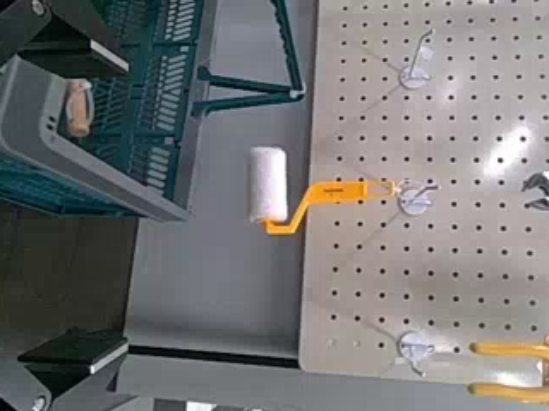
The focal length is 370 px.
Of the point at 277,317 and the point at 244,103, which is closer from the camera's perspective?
the point at 244,103

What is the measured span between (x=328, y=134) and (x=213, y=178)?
18.3 cm

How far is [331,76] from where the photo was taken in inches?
20.21

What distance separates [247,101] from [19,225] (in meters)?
0.26

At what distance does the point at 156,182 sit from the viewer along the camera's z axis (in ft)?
1.31

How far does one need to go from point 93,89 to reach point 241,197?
0.737ft

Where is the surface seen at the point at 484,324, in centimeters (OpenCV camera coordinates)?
(24.4, 13.9, 40.9)

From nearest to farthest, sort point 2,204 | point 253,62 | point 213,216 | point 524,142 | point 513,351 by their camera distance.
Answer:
1. point 513,351
2. point 2,204
3. point 524,142
4. point 213,216
5. point 253,62

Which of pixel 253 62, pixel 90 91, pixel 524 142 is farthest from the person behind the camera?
pixel 253 62

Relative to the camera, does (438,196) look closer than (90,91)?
No

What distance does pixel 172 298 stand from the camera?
53.8 centimetres

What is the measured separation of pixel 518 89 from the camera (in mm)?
454

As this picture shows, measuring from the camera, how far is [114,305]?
526mm

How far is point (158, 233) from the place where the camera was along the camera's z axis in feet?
1.85

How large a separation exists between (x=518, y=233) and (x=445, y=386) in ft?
0.66

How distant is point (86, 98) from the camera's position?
0.41m

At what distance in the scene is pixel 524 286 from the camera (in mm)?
407

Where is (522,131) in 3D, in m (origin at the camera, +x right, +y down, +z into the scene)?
(0.314, -0.095, 0.442)

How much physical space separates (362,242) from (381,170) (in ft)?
0.32

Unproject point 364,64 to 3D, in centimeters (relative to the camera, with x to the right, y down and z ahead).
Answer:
(12.5, -19.7, 50.6)

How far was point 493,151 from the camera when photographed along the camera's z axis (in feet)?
1.46

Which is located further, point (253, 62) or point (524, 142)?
point (253, 62)

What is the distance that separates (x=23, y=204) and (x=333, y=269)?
333mm
